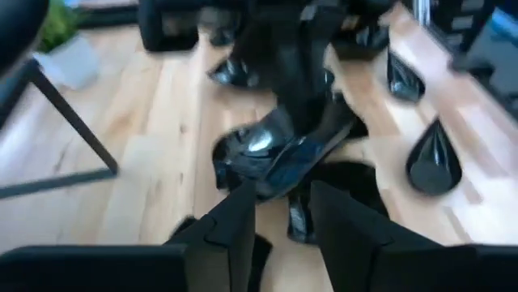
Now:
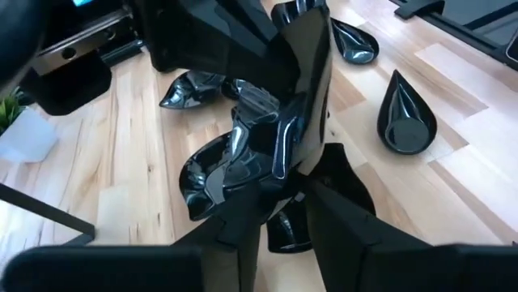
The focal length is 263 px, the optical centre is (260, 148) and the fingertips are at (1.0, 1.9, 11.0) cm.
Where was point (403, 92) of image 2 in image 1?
[438, 139]
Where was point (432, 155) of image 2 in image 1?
[448, 201]
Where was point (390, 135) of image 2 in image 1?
[415, 172]
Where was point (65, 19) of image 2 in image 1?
out of view
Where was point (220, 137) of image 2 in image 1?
[257, 124]
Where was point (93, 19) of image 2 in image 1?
out of view
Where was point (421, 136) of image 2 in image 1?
[442, 182]
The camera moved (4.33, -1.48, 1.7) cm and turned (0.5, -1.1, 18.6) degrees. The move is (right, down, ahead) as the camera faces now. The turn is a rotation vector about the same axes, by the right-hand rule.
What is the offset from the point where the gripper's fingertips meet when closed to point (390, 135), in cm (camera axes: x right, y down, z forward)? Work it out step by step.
Match in image 1: (415, 172)
Lens distortion: small
Corrected for the turn = (415, 172) rotated by (-0.5, 1.1, -18.6) degrees = (422, 122)
Shift in x = 422 − 390 = 32 px
Pixels from centre = 422 − 260 = 162 px
Depth = (focal length × move right − pixels from centre × move ahead) / shift = (263 × 4.33 − 162 × 1.7) / 32 = (1138.79 − 275.4) / 32 = 863.39 / 32 = 27.0 cm
Right of the camera = (x − centre x) × depth / focal length = (390 − 260) × 27.0 / 263 = 13.3 cm
Down from the camera = (y − centre y) × depth / focal length = (135 − 148) × 27.0 / 263 = -1.3 cm
Offset = (right, down, depth) − fingertips = (13.3, -1.3, 27.0) − (1.0, 1.9, 11.0) = (12.3, -3.2, 16.0) cm
Would closing now pinch that exact spot? no
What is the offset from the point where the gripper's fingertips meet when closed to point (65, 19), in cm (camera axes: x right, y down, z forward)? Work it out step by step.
Match in image 1: out of view, so can't triangulate
Depth by eye ≈ 11.8 cm
Right of the camera ≈ -8.9 cm
Down from the camera ≈ -5.9 cm
Offset = (right, down, depth) − fingertips = (-8.9, -5.9, 11.8) − (1.0, 1.9, 11.0) = (-9.9, -7.8, 0.8) cm
Would closing now pinch that exact spot? no
